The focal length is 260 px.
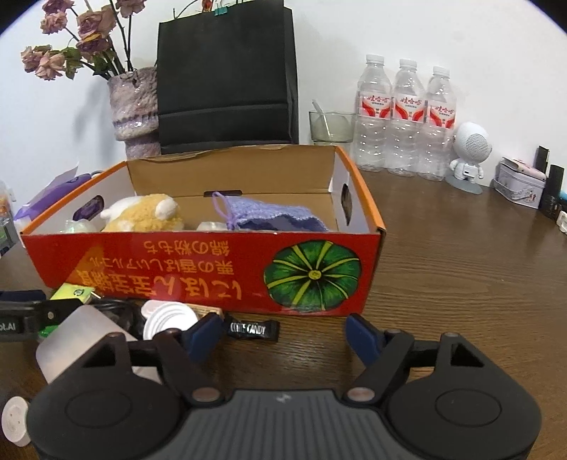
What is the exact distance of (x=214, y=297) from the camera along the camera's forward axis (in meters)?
0.176

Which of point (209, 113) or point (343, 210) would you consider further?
point (209, 113)

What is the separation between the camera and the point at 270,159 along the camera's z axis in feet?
1.094

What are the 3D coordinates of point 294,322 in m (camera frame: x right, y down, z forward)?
(0.007, 0.047, 0.180)

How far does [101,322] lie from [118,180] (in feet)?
0.933

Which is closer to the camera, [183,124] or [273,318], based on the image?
[273,318]

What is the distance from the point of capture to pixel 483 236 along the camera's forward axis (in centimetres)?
27.0

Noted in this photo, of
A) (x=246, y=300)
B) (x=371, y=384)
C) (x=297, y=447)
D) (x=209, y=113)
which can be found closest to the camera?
(x=297, y=447)

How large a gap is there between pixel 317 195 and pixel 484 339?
27.3cm

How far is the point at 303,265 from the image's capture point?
0.501 ft

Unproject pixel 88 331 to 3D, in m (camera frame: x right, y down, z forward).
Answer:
(-0.117, 0.045, 0.120)

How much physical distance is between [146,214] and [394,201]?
0.313 m

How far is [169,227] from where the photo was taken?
22.4 cm

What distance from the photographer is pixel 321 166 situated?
0.336 meters

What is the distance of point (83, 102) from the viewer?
512 millimetres

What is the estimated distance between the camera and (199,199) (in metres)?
0.362

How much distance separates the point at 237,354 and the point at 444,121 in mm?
477

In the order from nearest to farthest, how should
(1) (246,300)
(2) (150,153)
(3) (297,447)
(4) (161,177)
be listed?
(3) (297,447)
(1) (246,300)
(4) (161,177)
(2) (150,153)

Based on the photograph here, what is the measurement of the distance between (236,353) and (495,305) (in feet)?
0.718

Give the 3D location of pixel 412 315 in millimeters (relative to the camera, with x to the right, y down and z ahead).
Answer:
(96, 45, 179)

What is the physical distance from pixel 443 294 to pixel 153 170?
0.402 m

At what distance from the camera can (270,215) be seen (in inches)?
6.81

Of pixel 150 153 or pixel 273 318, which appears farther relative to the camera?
pixel 150 153
